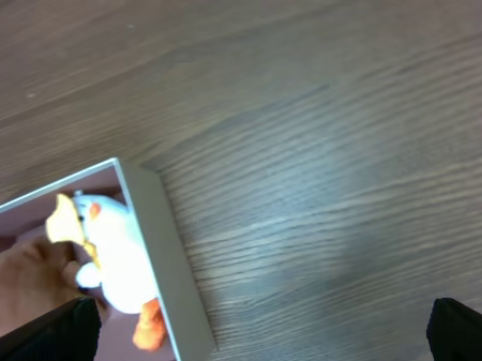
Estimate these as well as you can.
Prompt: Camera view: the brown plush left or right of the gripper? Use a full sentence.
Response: In the photo, the brown plush is found to the left of the gripper.

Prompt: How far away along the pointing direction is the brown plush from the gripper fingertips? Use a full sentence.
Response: The gripper's remaining advance to be level with the brown plush is 17.8 cm.

